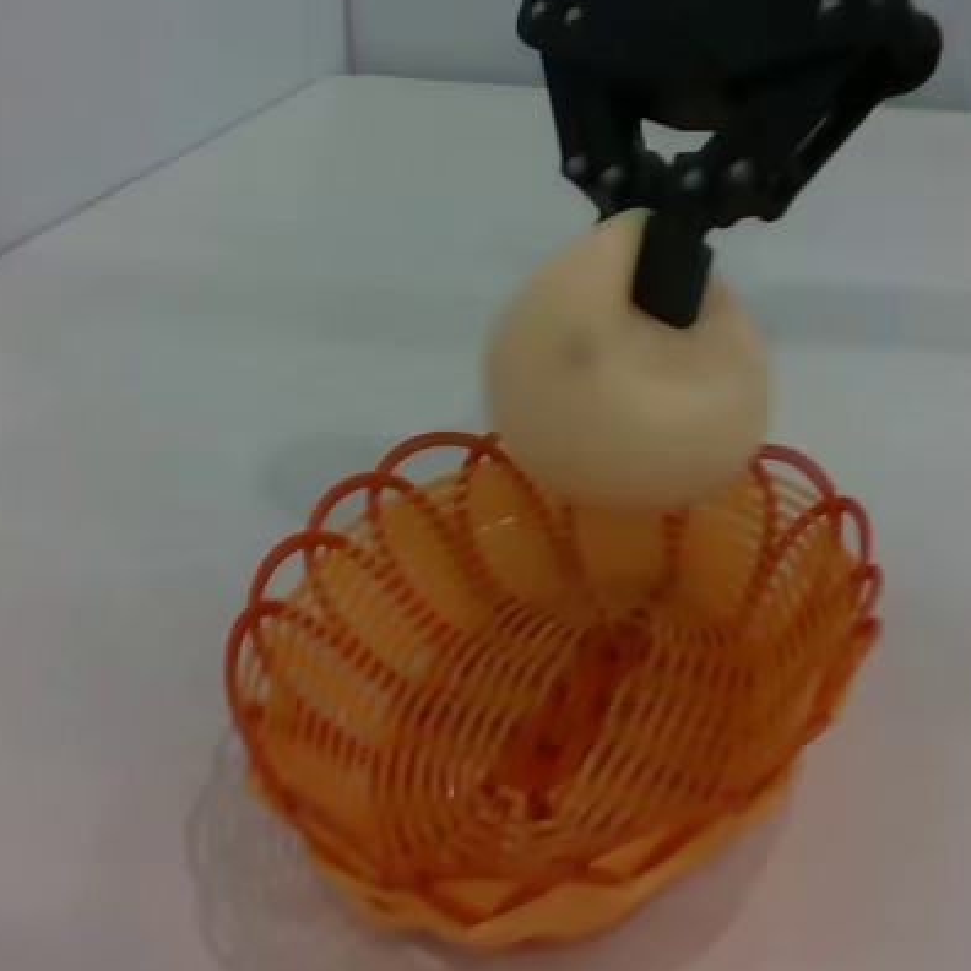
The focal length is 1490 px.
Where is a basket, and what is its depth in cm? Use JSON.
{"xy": [516, 704], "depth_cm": 34.7}
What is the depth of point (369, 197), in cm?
73.5
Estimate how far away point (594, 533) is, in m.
0.398
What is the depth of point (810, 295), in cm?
61.4
